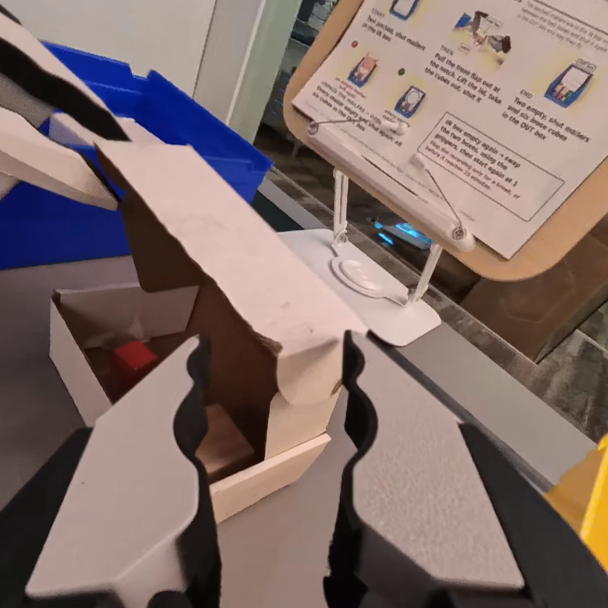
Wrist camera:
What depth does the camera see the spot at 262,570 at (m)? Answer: 0.210 metres
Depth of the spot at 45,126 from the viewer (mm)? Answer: 434 millimetres
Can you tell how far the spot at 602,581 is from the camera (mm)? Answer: 59 millimetres
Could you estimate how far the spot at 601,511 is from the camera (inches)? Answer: 12.2 inches
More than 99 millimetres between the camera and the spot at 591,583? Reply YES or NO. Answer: NO
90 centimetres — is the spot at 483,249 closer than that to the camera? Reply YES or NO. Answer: YES
